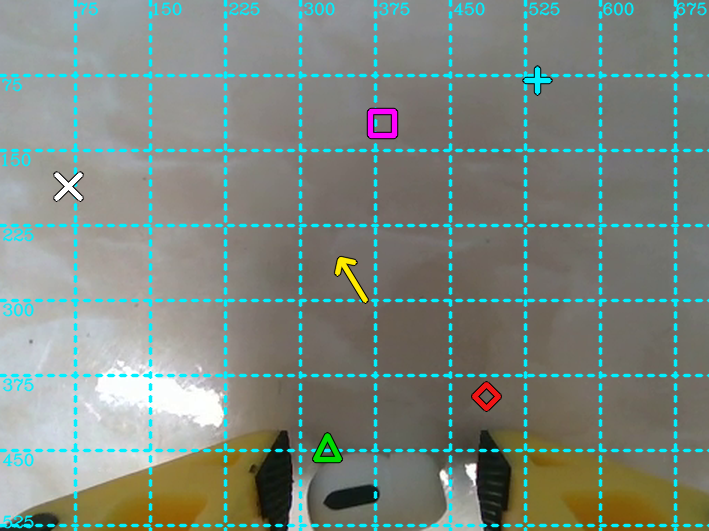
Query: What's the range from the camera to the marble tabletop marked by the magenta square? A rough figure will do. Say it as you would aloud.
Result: Eight centimetres
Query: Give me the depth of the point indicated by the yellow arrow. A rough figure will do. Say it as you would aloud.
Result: Nine centimetres
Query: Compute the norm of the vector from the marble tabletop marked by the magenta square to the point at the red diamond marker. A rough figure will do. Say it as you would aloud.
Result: Five centimetres
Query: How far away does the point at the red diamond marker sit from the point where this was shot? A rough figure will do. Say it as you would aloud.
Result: Nine centimetres
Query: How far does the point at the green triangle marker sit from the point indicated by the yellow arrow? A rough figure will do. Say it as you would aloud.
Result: Three centimetres
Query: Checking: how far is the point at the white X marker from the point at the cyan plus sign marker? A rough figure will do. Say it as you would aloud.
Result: Eight centimetres
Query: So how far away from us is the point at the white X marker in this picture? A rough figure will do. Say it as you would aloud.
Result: Nine centimetres
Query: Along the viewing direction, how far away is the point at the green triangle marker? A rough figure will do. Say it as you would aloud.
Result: Ten centimetres
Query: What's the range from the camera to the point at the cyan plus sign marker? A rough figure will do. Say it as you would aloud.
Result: Eight centimetres
